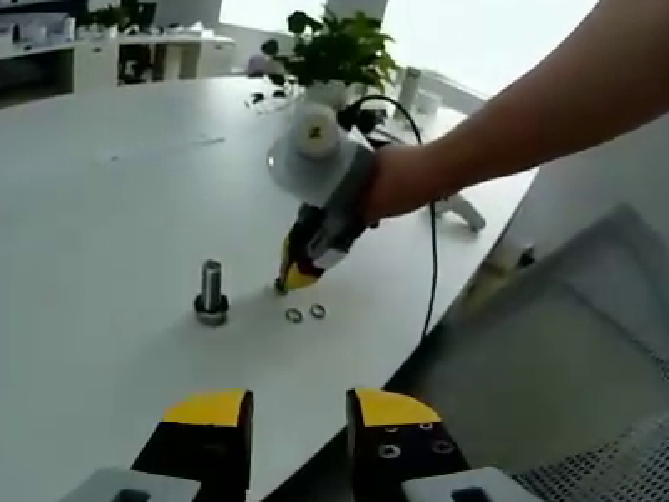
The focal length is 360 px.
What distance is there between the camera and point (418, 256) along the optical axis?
0.543m

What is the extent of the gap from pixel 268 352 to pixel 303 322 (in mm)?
58

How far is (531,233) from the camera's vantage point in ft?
7.201

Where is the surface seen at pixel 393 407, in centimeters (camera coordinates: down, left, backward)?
(4.7, -1.9, -9.9)

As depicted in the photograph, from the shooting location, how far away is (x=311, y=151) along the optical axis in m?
0.255

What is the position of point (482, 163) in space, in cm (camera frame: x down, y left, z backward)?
(-6.8, -12.0, -26.1)

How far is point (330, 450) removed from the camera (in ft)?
0.921

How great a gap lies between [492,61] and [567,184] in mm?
1057

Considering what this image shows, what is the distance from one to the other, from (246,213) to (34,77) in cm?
528.6

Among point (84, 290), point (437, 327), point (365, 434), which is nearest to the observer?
point (365, 434)

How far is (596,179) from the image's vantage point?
5.889 ft

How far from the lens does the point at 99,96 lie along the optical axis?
0.856m

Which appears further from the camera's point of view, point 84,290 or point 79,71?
point 79,71

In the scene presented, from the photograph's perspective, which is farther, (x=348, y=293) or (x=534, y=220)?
(x=534, y=220)

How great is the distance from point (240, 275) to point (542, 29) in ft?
8.826

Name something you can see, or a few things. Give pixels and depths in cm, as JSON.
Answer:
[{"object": "plant", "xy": [330, 47], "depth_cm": 93.1}, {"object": "threaded stud", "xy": [211, 291], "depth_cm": 32.3}, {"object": "white table", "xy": [37, 245], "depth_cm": 34.0}]

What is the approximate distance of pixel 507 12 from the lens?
1.939 metres

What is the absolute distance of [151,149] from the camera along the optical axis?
2.037 feet
